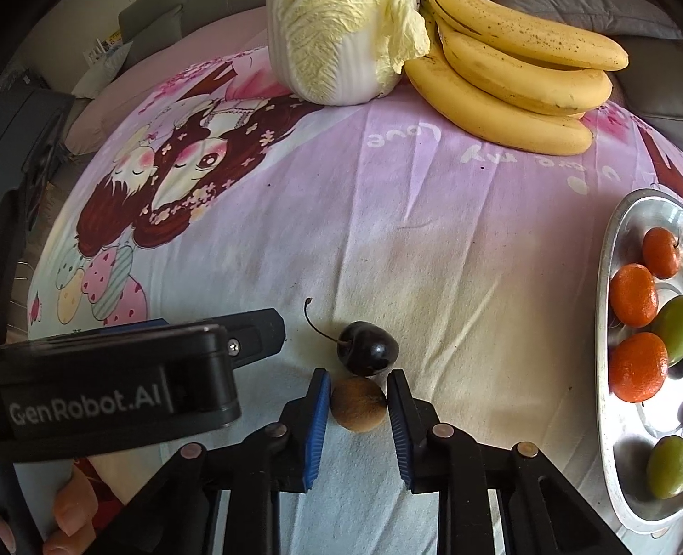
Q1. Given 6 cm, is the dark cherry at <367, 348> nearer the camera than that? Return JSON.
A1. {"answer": false}

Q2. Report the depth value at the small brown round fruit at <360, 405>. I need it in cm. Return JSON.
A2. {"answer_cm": 11.2}

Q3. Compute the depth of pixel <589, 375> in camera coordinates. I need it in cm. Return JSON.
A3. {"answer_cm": 10.2}

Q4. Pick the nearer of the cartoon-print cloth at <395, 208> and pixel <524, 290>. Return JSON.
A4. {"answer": "pixel <524, 290>"}

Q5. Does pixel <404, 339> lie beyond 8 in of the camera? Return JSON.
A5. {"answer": false}

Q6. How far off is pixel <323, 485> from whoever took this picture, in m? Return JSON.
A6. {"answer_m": 0.112}

